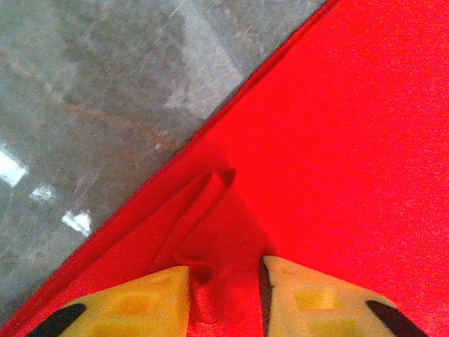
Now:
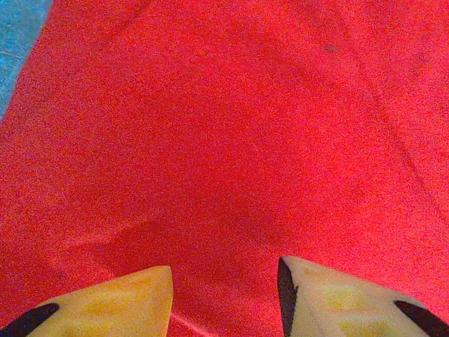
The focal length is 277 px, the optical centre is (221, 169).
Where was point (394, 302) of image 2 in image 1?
on the gripper
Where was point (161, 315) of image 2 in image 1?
on the gripper
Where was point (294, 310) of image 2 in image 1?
on the gripper
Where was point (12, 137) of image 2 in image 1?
out of view
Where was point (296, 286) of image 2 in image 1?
on the gripper
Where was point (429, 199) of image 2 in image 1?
out of view
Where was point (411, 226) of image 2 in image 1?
out of view
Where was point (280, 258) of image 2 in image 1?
on the gripper
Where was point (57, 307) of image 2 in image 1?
on the gripper
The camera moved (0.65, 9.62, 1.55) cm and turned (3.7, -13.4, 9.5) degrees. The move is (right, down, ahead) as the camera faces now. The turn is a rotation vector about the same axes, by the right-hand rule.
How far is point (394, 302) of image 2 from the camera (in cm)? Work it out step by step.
Same point in image 1: it moves with the camera, so can't triangulate
Depth by eye ≈ 6.2 cm
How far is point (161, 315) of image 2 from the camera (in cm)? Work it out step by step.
Same point in image 1: it moves with the camera, so can't triangulate
Depth by eye ≈ 7.9 cm
